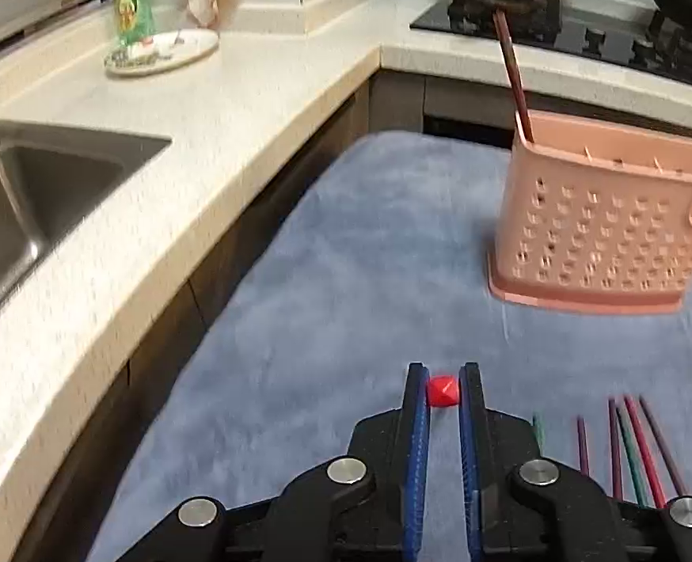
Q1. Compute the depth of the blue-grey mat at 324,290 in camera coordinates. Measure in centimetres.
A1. 40.7 centimetres

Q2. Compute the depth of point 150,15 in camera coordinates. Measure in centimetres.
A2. 80.0 centimetres

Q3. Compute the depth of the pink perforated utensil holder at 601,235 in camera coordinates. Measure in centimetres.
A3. 32.3 centimetres

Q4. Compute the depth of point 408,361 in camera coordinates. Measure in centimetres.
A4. 35.3 centimetres

